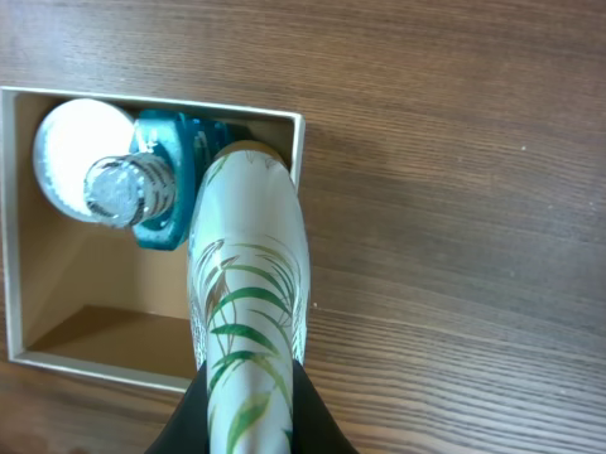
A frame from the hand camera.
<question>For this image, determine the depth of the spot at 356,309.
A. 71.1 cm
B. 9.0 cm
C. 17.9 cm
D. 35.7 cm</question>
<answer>D</answer>
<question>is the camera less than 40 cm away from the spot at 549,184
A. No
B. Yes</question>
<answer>B</answer>
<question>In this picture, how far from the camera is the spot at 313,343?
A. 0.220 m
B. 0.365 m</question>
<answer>B</answer>
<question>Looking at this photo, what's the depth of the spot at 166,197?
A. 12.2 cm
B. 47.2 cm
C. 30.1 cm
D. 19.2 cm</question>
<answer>D</answer>
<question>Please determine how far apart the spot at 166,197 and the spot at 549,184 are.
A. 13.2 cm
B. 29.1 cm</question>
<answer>B</answer>
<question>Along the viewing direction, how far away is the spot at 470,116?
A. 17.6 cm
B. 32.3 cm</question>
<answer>B</answer>
